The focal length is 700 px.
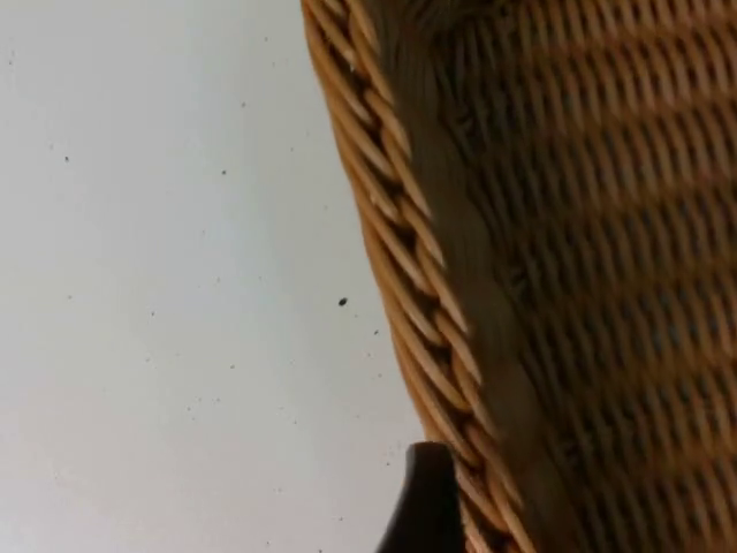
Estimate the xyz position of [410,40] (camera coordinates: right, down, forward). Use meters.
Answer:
(0.010, -0.065, 0.185)

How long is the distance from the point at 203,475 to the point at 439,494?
0.132 m

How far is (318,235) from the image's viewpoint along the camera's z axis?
0.217 metres

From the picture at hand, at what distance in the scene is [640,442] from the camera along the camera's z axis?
0.629 ft

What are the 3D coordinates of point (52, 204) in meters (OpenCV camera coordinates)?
(-0.101, -0.027, 0.225)

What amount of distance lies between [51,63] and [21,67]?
0.034ft

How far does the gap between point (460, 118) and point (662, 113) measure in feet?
0.185

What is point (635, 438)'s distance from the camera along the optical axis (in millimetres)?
192

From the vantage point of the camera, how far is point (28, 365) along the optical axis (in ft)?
0.711

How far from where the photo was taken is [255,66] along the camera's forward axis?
227mm

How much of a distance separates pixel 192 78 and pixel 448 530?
186mm

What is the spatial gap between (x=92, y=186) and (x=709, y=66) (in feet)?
0.614

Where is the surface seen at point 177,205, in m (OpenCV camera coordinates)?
(-0.061, -0.026, 0.222)

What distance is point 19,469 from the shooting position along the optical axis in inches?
8.34

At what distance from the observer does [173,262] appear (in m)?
0.219

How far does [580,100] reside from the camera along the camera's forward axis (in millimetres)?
201

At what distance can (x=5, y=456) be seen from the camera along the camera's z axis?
0.697 feet

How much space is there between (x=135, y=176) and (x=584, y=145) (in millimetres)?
137
